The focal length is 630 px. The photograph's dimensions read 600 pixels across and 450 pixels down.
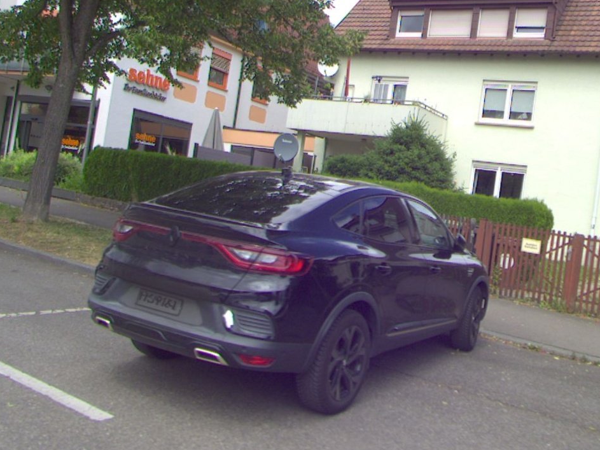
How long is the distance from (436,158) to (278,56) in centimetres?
680

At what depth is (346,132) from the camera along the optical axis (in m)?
21.4

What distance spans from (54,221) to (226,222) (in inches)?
389

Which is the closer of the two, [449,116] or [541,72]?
[541,72]

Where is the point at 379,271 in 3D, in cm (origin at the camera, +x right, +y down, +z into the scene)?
(58, 32, 454)

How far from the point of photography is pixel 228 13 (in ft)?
32.5

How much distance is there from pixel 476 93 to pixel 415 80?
2.51 meters

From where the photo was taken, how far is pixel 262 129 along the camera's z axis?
3081 cm

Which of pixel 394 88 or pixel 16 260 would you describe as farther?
pixel 394 88

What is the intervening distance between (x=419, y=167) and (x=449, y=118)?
5.01m

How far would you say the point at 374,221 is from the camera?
4656 mm

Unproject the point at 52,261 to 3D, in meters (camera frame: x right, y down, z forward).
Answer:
(-3.15, 0.44, 8.89)

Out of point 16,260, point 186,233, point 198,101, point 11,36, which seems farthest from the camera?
point 198,101

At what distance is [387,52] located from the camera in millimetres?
22821

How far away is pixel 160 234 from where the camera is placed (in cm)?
417

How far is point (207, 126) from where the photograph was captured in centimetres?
2796

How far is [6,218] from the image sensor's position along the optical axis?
11.6 meters

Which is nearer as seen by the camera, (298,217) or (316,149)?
(298,217)

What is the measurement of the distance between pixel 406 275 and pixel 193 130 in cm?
2316

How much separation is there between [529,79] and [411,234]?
56.0 feet

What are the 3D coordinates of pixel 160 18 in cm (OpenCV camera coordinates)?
(-205, -299, 977)

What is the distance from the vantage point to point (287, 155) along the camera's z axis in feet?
73.9

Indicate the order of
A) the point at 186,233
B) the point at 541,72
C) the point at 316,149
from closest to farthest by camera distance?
the point at 186,233 → the point at 541,72 → the point at 316,149
